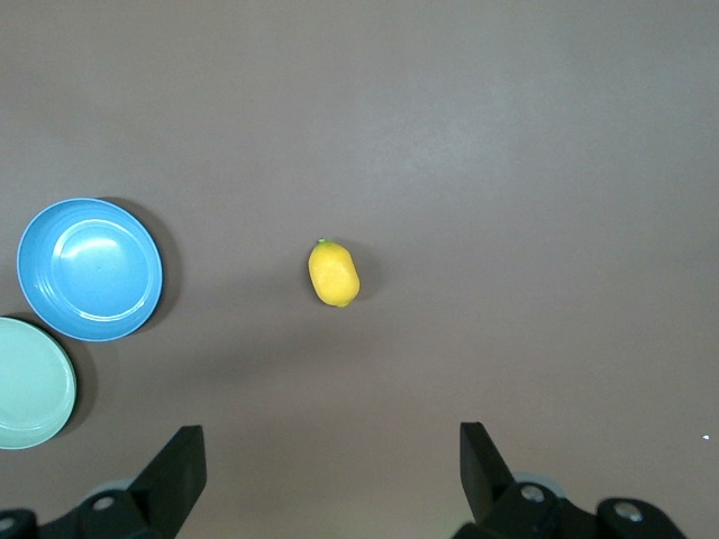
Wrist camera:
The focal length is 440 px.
Determine the 3D coordinates of the lemon in the camera frame, defined as x forward, y right, z down, and express them in metres.
Answer:
(0.543, -0.036, 0.004)
